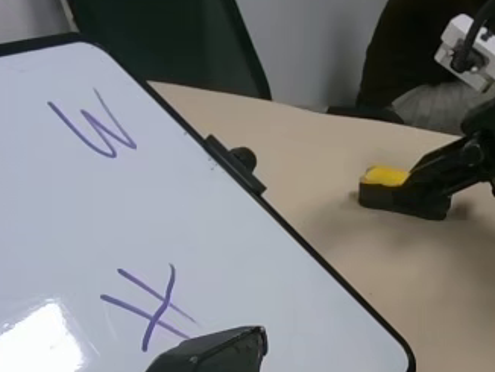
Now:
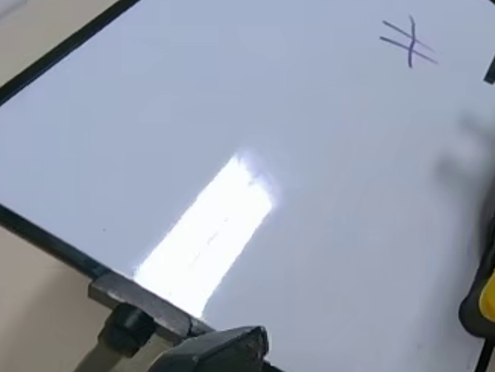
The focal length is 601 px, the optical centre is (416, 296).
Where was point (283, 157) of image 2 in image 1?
out of view
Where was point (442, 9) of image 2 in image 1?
[232, 257]
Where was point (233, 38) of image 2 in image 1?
out of view
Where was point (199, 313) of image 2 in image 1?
out of view
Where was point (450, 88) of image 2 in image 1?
out of view
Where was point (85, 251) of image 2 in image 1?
out of view
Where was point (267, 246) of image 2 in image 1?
out of view
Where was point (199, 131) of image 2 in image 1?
out of view
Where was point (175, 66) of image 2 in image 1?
out of view
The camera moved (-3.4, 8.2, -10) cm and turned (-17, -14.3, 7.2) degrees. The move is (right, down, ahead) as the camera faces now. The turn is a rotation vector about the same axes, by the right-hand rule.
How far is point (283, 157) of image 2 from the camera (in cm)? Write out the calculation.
Match in image 1: out of view, so can't triangulate
Estimated depth ≈ 23.5 cm
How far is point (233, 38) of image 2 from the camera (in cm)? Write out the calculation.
Match in image 1: out of view, so can't triangulate
Estimated depth ≈ 24.6 cm
